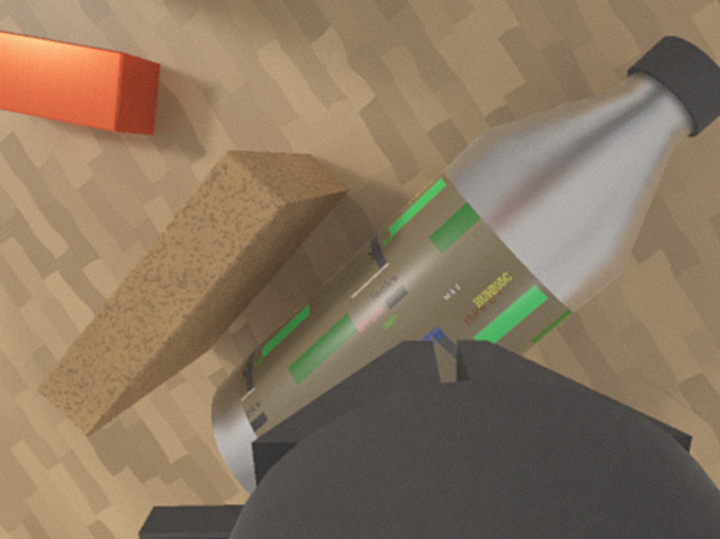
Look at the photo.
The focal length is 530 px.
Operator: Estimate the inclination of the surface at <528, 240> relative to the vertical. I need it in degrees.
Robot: About 88°
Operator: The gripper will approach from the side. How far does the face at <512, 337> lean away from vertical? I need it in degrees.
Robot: About 53°
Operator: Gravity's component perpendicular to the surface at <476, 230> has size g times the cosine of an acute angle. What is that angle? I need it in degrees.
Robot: About 23°
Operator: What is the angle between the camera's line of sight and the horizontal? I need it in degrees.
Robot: About 73°
